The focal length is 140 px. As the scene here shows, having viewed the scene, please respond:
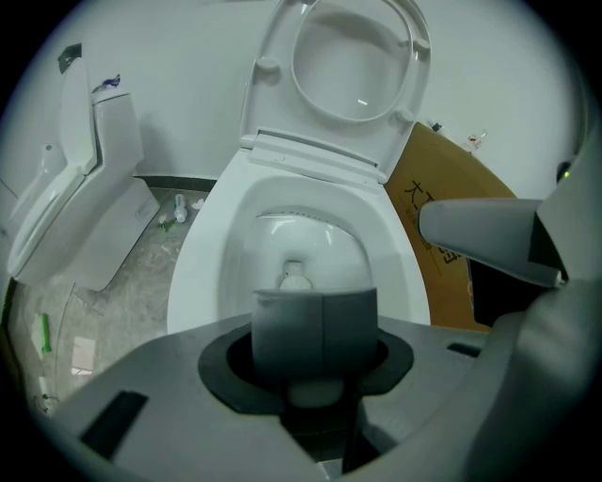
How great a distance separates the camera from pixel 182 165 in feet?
1.974

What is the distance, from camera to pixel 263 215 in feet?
1.017

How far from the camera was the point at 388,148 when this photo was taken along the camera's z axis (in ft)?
0.937

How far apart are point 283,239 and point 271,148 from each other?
0.223m

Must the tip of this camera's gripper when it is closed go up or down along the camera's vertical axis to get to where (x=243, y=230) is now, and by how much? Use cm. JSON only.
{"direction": "up", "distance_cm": 6.9}

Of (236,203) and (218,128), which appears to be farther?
(218,128)

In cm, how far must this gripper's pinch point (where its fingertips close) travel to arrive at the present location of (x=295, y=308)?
5.3

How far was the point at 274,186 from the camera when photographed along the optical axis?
27.1 centimetres

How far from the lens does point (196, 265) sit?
12.5cm

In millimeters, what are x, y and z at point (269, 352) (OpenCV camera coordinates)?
(-16, 55, 57)

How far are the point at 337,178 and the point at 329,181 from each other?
1.7 centimetres

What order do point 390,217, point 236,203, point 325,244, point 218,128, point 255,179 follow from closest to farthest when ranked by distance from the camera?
point 236,203, point 255,179, point 390,217, point 325,244, point 218,128

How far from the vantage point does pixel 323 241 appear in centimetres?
39.7

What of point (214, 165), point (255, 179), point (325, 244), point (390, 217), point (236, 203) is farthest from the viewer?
point (214, 165)

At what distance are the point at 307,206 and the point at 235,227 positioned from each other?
0.201 metres

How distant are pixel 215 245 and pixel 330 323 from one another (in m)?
0.143

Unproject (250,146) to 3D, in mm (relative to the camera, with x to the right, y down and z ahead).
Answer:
(-113, -205, 267)

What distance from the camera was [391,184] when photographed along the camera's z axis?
57.2 centimetres

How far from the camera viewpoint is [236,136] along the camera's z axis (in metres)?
0.526

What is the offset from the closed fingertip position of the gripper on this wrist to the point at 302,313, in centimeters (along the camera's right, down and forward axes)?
(-0.8, -1.9, -4.8)

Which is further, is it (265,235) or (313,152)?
(265,235)

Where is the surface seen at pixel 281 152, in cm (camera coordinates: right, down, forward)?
(-4.4, -18.6, 27.4)

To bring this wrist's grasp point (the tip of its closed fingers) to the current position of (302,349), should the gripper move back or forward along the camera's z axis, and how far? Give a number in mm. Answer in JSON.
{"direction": "back", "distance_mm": 52}

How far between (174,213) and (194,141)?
1.226 feet

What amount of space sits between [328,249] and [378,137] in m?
0.313

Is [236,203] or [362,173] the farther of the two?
[362,173]

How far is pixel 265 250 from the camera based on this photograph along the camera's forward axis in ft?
1.129
